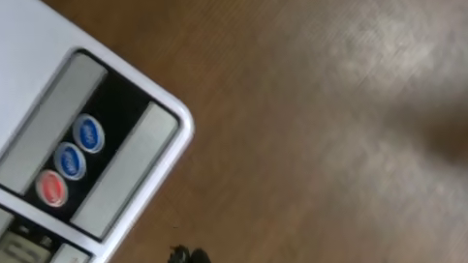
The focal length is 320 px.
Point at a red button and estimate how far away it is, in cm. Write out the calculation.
Location: (51, 189)
Opposite edges: (39, 175), (65, 201)
Apparent size = √((65 - 39)² + (201 - 175)²) = 37 px
True size ≈ 1.6 cm
Depth = focal length · true size / apparent size = 320 · 1.6 / 37 = 13.8 cm
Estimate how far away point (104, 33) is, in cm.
15.2
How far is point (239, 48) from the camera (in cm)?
16.1
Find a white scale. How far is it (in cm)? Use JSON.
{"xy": [38, 135], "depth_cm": 13.2}
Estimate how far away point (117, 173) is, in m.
0.141
